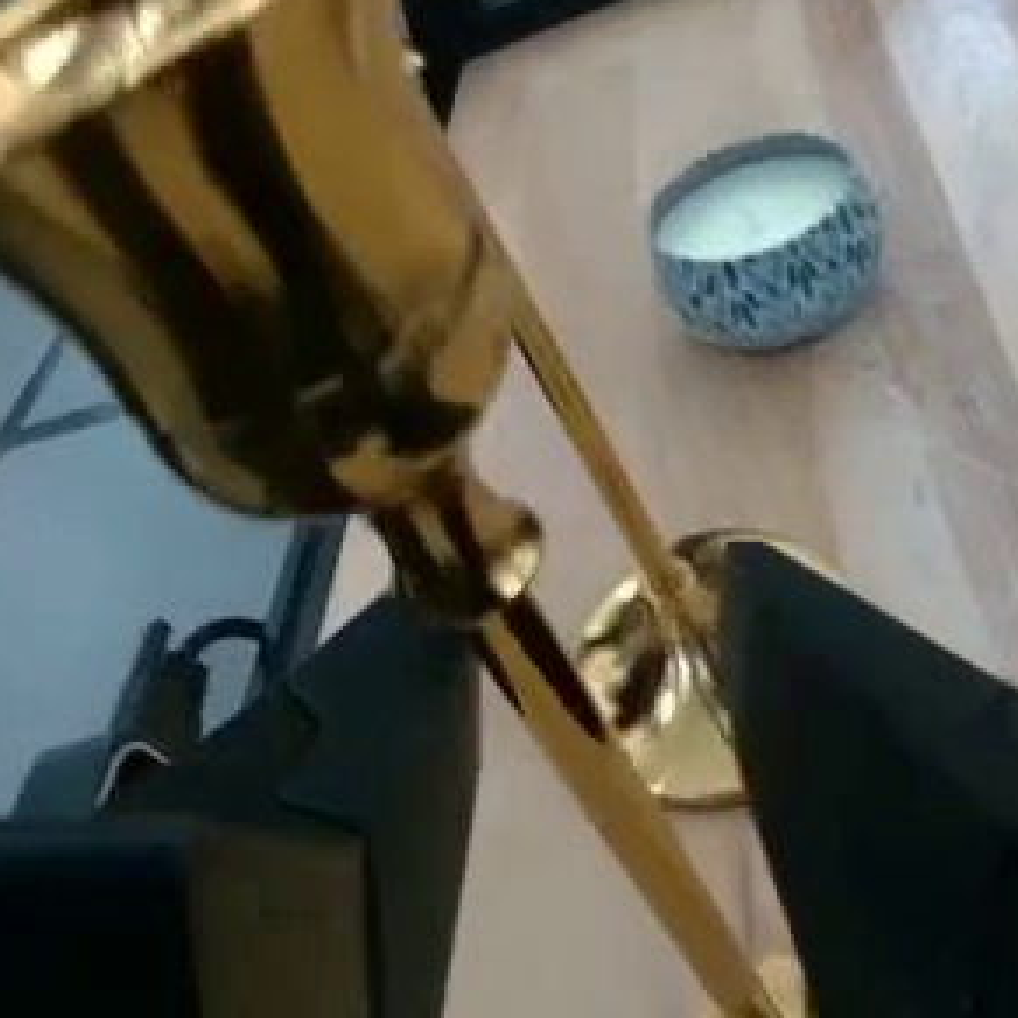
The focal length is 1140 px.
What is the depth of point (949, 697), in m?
0.071
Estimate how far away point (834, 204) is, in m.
0.287
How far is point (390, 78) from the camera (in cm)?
7.6
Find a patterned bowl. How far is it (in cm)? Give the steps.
Position in the image: (767, 215)
Opposite edges: (660, 280), (876, 208)
Span in the image = √((876 − 660)² + (280 − 208)²) = 228 px
Real span ≈ 5.8 cm
Depth = focal length × real span ÷ span in the image = 1140 × 5.8 ÷ 228 = 29.0 cm
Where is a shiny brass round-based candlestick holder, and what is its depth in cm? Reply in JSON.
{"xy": [113, 145], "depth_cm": 6.6}
